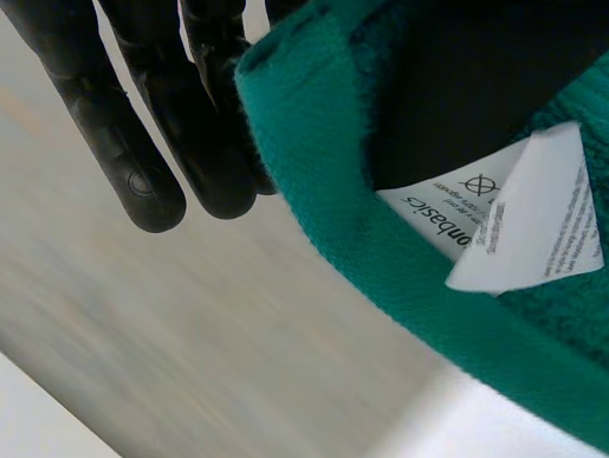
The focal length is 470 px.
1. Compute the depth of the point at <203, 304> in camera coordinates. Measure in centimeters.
53.6 cm.
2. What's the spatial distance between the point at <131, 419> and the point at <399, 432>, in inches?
12.4 in.
